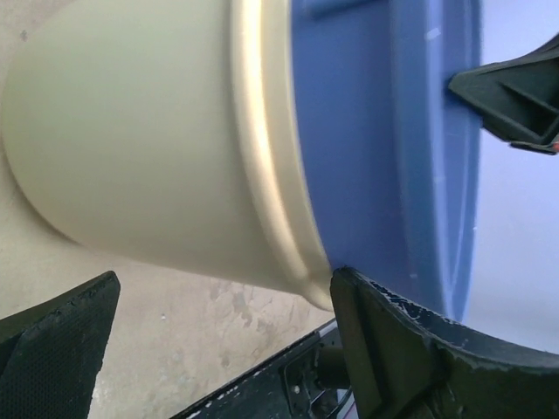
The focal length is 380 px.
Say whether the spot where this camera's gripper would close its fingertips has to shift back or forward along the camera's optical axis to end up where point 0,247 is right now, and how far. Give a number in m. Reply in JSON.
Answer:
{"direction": "forward", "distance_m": 0.117}

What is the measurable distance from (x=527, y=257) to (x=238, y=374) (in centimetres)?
55.6

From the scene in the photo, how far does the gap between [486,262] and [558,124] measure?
50.7 cm

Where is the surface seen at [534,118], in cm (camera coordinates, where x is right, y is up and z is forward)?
(18.6, 6.7, 28.9)

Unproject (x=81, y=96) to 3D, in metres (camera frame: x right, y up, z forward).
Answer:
(-0.097, 0.056, 0.177)

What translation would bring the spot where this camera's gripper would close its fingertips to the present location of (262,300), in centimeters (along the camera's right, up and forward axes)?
(-0.5, -10.0, 37.1)

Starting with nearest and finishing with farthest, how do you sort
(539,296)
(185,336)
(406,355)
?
(406,355)
(185,336)
(539,296)

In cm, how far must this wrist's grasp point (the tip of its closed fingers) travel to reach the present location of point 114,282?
4.5

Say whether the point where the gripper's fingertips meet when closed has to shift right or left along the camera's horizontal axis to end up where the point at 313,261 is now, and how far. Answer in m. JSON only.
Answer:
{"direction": "right", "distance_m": 0.031}

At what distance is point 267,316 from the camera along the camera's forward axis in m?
0.521

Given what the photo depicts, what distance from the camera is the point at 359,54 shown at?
0.103 meters

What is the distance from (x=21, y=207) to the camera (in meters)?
0.282

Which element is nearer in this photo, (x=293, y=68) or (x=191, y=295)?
(x=293, y=68)

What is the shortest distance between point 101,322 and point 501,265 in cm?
75.3

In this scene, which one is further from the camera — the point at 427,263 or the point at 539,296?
the point at 539,296

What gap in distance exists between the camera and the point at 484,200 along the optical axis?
723 millimetres

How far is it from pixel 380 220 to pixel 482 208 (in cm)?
70.1

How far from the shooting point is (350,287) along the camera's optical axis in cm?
12.8

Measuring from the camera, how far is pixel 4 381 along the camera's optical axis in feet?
0.233

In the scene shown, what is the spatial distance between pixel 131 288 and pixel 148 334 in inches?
1.92

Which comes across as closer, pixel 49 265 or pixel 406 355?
pixel 406 355

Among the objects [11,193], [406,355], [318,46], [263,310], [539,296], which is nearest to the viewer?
[406,355]

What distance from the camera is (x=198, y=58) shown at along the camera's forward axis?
132 mm

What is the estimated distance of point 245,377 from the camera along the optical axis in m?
0.462

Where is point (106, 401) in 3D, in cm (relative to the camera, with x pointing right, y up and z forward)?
(-14.9, -16.6, 30.9)

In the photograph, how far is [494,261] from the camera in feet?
2.355

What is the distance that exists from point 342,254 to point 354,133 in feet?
0.140
